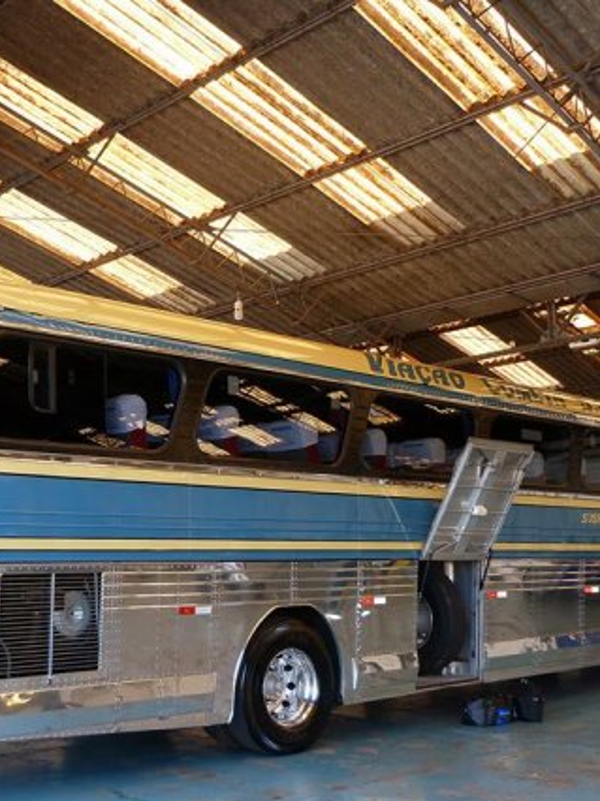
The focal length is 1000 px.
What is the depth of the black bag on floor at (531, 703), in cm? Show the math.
Opposite edges: (528, 680), (528, 722)
Real size: about 38.2 cm
Size in the image = 722 - 680 = 42 px
Distance = focal length * real size / size in the image = 1000 * 38.2 / 42 = 909.5 cm
